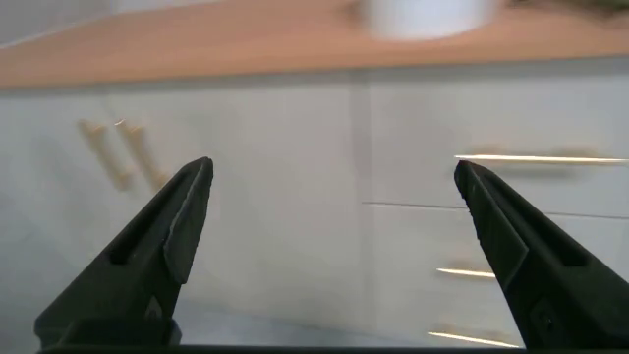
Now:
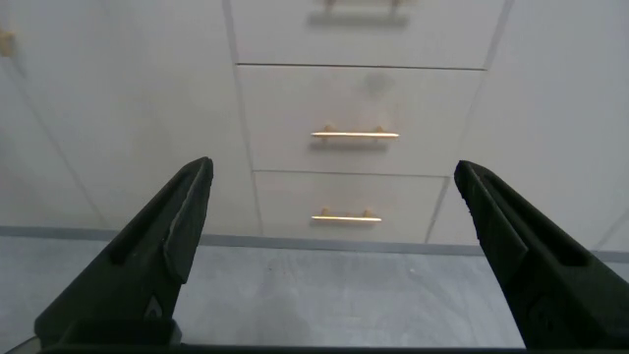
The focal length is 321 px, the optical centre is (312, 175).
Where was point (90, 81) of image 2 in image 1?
[219, 222]
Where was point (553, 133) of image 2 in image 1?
out of view
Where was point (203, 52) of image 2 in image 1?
[328, 209]
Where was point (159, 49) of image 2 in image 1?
[286, 205]
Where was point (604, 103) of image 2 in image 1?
out of view
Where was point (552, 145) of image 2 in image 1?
out of view
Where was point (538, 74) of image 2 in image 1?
out of view
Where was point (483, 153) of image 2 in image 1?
out of view
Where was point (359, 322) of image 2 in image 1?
out of view
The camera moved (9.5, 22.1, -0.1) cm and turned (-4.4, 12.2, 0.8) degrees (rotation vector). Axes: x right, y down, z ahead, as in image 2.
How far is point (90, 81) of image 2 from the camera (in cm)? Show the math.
Same point in image 1: (219, 222)
Lens distortion: small
Corrected for the turn = (219, 222) rotated by (4.4, -12.2, -0.8) degrees = (141, 202)
Parallax in y = 202 - 81 = 121 px
Pixels from centre = 202 - 175 = 27 px
Depth = (focal length * move down - pixels from centre * move ahead) / parallax = (321 * 22.1 - 27 * (-0.1)) / 121 = (7094.1 - (-2.7)) / 121 = 7096.8 / 121 = 58.7 cm
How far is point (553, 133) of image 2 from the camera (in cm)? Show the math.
Same point in image 1: out of view, so can't triangulate
Depth by eye ≈ 61.3 cm
